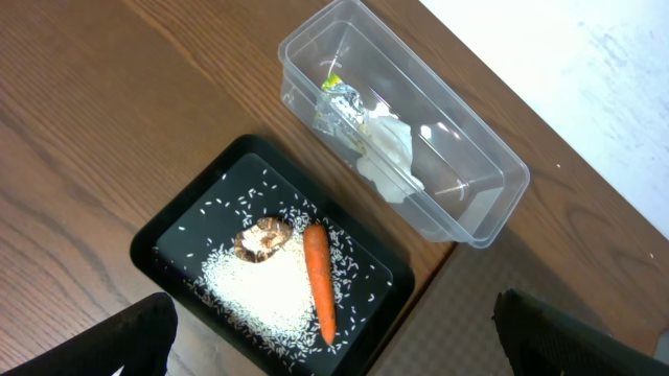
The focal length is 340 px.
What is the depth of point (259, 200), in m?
0.41
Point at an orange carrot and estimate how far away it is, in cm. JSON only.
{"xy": [317, 249], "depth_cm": 38.8}
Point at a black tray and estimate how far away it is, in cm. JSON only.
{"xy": [252, 163], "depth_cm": 41.7}
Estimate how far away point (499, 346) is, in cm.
45.5
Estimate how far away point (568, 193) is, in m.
0.55
